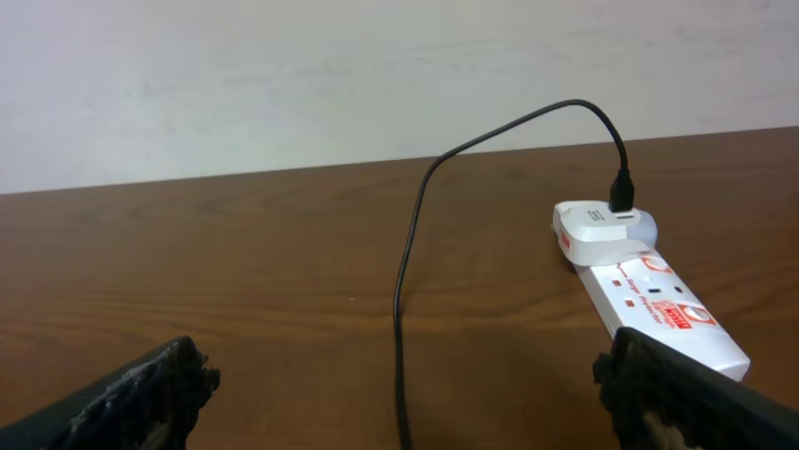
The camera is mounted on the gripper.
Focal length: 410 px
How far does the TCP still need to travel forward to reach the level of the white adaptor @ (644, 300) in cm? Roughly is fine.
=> 17 cm
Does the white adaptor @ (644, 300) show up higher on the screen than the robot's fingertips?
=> yes
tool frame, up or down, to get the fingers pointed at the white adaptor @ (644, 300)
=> down
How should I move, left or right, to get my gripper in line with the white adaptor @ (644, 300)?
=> right
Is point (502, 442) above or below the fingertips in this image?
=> below
